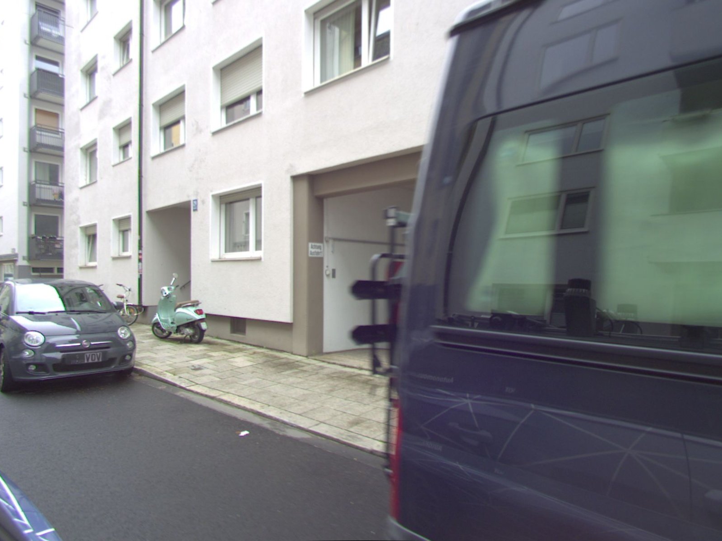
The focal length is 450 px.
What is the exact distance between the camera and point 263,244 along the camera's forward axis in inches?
341

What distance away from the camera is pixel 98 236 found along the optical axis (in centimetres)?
1693

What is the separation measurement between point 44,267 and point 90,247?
33.2 ft

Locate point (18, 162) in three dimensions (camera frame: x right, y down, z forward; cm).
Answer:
(-1776, -541, 2348)

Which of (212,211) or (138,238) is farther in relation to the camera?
(138,238)

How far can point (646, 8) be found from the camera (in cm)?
101

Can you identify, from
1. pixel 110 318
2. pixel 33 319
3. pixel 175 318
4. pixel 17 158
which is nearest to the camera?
pixel 33 319

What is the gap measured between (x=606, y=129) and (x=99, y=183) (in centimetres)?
1709

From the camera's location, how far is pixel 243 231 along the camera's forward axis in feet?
33.9

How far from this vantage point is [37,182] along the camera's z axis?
24424 millimetres

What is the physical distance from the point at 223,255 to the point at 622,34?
9.82 metres

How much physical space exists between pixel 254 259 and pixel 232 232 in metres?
1.52

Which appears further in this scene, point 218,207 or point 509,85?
point 218,207

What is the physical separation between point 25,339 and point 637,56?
7200 mm

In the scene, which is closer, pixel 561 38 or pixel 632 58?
pixel 561 38

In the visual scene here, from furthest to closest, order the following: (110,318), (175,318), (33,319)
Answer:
(175,318) → (110,318) → (33,319)

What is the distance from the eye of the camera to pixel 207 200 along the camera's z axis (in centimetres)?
1022

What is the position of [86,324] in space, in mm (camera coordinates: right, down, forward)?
(-3851, 739, 6353)

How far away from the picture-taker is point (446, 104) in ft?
4.39

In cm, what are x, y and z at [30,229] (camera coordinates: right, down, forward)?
(-1727, -208, 2371)

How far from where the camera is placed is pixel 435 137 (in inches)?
53.2

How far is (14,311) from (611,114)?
7.74 m

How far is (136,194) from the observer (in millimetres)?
13007
